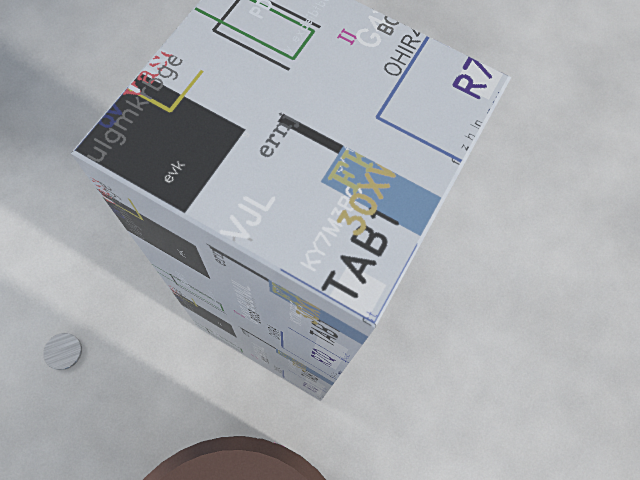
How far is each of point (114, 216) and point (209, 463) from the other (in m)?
0.18

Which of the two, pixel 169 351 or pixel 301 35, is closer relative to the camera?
pixel 301 35

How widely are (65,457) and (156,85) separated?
0.707ft

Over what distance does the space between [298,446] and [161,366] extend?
0.08m

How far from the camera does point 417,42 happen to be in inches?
5.21

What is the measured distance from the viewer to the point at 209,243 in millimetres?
122

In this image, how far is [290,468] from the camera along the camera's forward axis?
170mm

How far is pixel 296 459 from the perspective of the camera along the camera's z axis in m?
0.17

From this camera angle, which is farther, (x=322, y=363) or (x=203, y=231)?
(x=322, y=363)

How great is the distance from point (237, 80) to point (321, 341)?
0.07 metres

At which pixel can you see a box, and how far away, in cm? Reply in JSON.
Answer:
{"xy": [289, 169], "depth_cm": 11.9}

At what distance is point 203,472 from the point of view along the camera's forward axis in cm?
16.8

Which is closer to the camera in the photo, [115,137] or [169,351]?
[115,137]

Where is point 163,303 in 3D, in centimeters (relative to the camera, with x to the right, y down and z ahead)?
(-8.2, 3.3, 29.6)

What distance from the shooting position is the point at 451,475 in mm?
275

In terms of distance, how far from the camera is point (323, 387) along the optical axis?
0.752 feet

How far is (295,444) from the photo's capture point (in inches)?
10.85

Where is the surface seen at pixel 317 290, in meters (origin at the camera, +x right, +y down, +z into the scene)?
(0.000, 0.010, 0.111)
